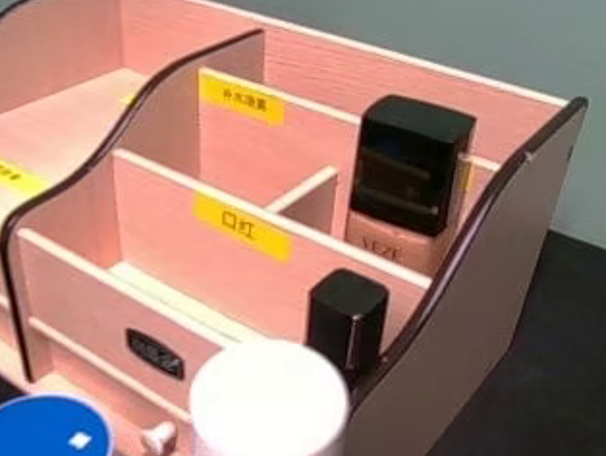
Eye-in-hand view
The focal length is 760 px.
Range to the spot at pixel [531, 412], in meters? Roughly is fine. 0.36 meters.
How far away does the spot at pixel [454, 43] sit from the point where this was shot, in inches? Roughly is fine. 20 inches.
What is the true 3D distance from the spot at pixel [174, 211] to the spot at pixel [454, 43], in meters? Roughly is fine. 0.27 meters.
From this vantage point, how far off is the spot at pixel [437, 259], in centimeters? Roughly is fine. 30 centimeters.
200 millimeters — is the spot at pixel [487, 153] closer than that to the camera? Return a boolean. False
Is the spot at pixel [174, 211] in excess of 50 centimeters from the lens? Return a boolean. False
